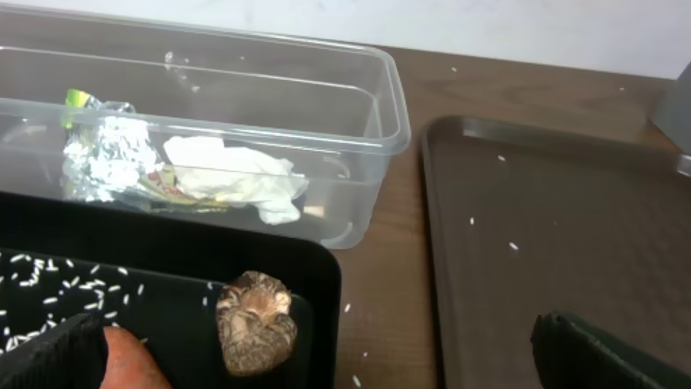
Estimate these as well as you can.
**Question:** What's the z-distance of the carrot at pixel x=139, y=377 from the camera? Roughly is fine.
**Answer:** 0.20 m

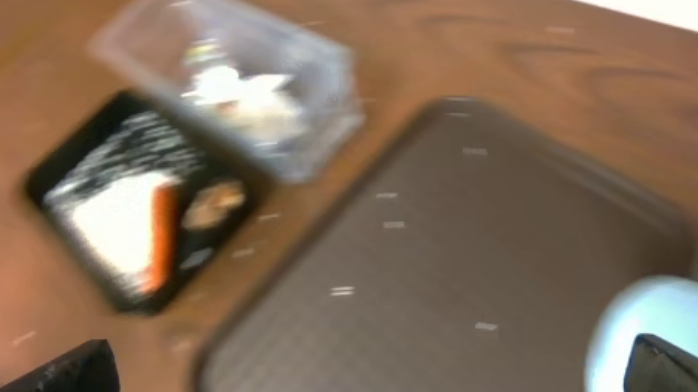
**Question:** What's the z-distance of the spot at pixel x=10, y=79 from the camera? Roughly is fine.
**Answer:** 0.81 m

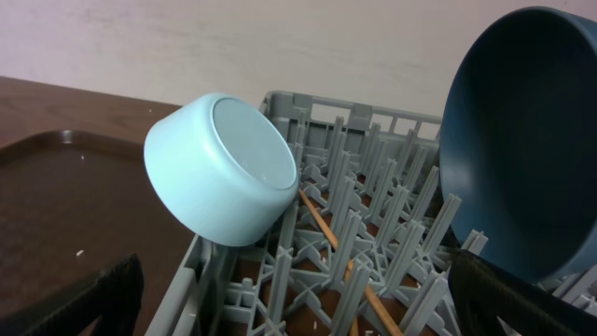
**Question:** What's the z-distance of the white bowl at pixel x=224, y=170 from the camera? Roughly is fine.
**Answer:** 0.18 m

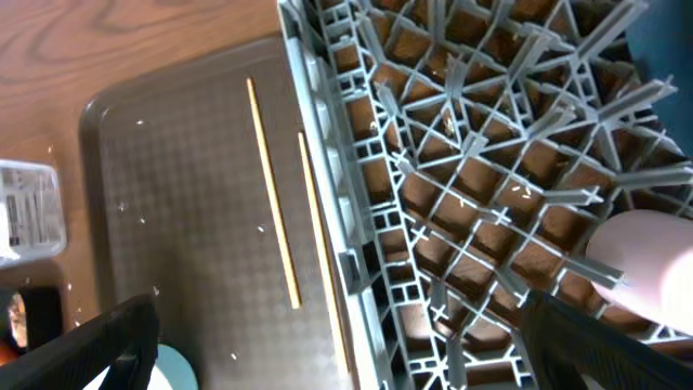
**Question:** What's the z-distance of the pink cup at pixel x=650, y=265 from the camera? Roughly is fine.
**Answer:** 0.20 m

